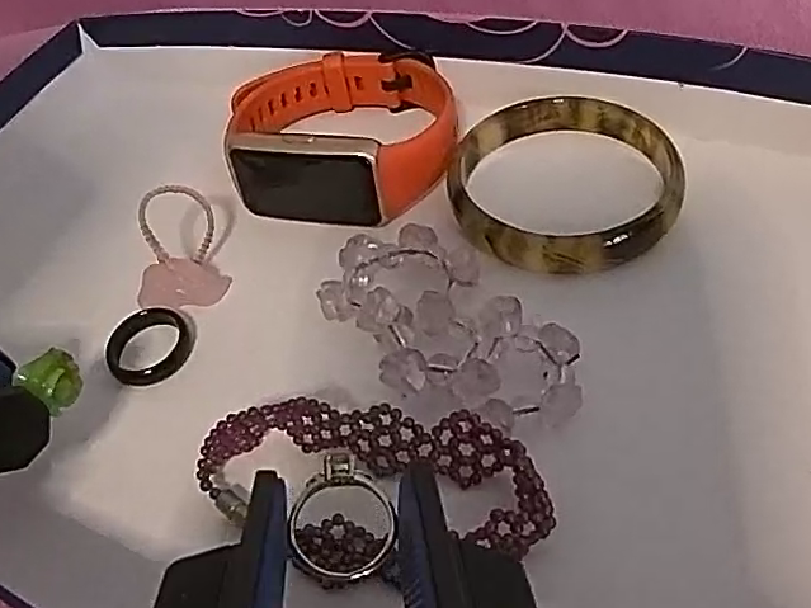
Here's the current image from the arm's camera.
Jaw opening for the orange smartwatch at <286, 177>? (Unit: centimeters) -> 6.0 centimeters
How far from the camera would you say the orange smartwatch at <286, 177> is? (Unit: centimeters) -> 20.0 centimeters
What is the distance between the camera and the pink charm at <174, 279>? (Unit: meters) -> 0.199 meters
